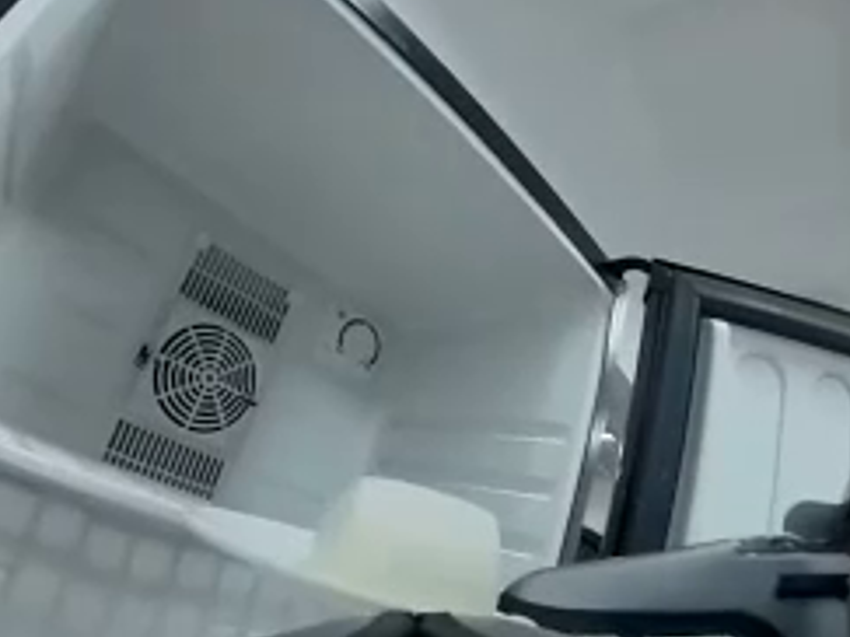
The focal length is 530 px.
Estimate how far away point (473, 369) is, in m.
0.433
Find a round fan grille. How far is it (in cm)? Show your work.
Pixel: (204, 365)
Edge pixels: (206, 327), (206, 432)
Span in pixels = 432 - 327 = 105 px
Real span: about 7.9 cm
Distance from the camera = focal length * real span / span in pixels = 530 * 7.9 / 105 = 39.9 cm
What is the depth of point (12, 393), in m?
0.295
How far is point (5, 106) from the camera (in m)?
0.160
